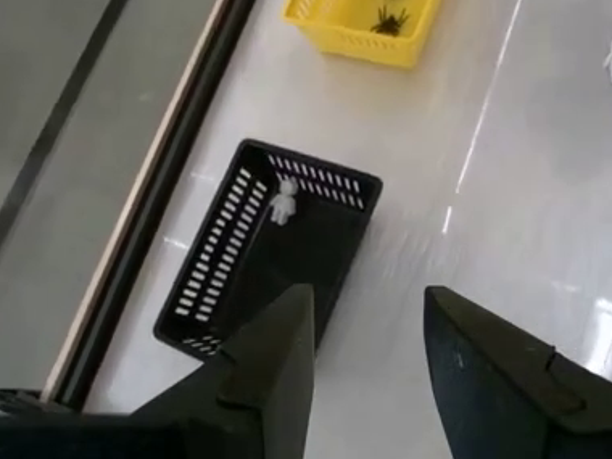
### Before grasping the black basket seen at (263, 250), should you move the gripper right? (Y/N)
N

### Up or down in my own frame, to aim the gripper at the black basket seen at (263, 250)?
down

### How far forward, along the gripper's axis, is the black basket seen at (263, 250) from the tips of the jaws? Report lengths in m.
roughly 0.276 m

